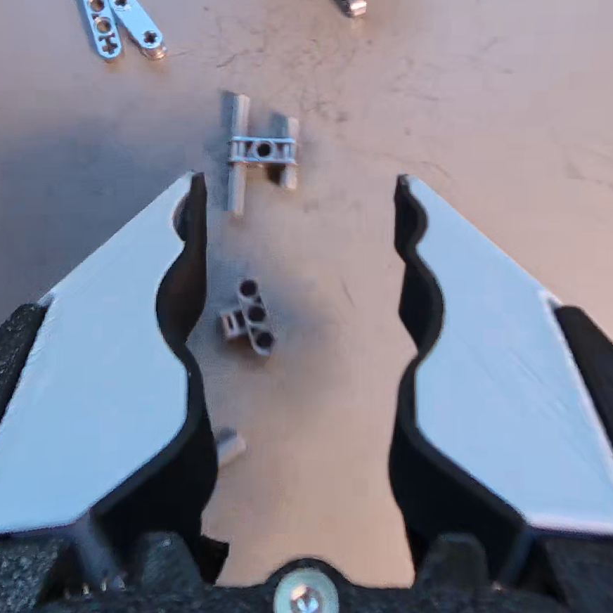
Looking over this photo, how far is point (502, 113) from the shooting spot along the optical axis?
18.5cm

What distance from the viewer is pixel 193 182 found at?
0.130 m

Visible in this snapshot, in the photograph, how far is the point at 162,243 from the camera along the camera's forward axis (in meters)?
0.107

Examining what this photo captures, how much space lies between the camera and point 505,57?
0.609ft

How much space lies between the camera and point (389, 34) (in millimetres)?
184

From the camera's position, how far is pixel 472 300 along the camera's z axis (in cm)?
9.5

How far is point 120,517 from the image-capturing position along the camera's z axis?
67 mm
